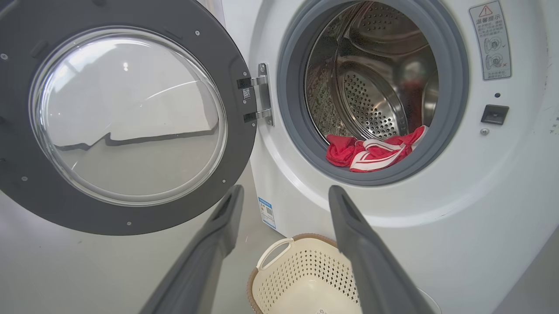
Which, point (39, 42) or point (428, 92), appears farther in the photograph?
point (428, 92)

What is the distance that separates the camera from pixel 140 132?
15.00 inches

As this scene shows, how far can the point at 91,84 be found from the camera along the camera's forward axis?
0.32 m

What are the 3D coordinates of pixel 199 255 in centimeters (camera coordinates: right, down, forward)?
(-2.5, 2.6, 6.9)

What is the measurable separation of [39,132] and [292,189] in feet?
1.56

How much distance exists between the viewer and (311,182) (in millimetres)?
522

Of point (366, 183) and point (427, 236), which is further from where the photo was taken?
point (366, 183)

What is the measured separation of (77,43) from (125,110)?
0.11 meters

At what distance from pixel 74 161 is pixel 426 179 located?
55.9 cm

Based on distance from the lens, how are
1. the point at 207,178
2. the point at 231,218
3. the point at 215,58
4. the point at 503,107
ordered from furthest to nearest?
the point at 207,178, the point at 215,58, the point at 503,107, the point at 231,218

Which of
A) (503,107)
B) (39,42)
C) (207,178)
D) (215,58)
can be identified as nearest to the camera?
(503,107)

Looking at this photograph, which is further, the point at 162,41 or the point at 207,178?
the point at 207,178

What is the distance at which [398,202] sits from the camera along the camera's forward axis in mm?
378

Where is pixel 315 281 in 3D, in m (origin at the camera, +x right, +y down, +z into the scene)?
(0.103, 0.292, 0.578)

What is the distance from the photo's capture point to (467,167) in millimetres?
282

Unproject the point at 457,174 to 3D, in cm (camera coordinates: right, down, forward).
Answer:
(25.5, 0.0, 29.5)

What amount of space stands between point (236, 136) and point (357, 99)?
484mm

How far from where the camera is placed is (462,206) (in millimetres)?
292

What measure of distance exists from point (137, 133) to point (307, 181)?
36.7 cm

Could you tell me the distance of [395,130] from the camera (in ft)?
2.23

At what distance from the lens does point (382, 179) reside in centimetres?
38.1

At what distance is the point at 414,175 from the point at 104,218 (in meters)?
0.55

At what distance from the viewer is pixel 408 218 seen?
0.37 metres
